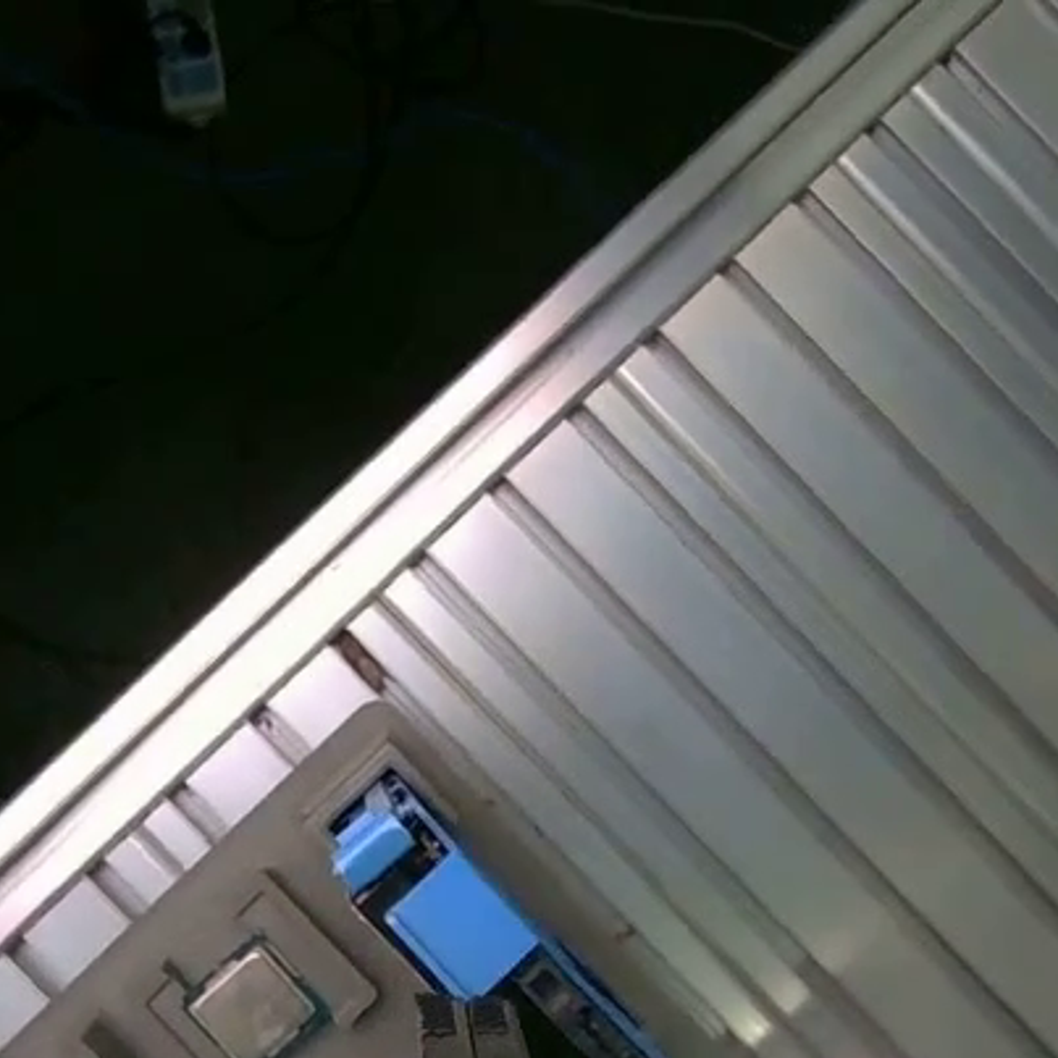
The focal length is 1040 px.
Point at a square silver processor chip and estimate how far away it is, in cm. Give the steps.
Pixel: (250, 1004)
Edges: (218, 969), (285, 1046)
Span in the image = √((285 - 218)² + (1046 - 969)²) = 102 px
Actual span ≈ 3.5 cm
Distance from the camera = focal length · actual span / span in the image = 1040 · 3.5 / 102 = 35.7 cm
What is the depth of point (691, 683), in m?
0.379
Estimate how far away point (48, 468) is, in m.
1.197
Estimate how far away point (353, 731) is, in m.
0.366
